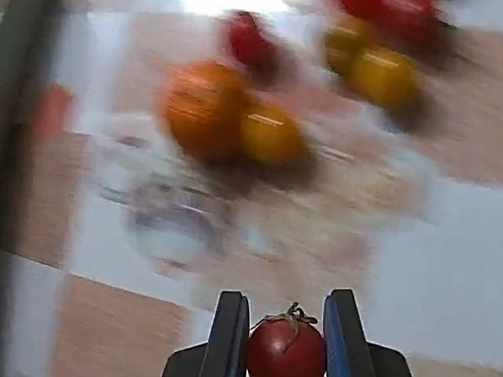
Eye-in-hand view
Q1. Listing the yellow tomato located at (386, 80) and the small glossy red tomato located at (246, 38) by position from left to right, someone accidentally reversed the order. Which ended up last, the yellow tomato located at (386, 80) or the small glossy red tomato located at (246, 38)?
A1. the small glossy red tomato

Q2. After the yellow tomato located at (386, 80) and the small glossy red tomato located at (246, 38) trade places, the small glossy red tomato located at (246, 38) ends up on which side of where it started in the image, right or left?
A2. right

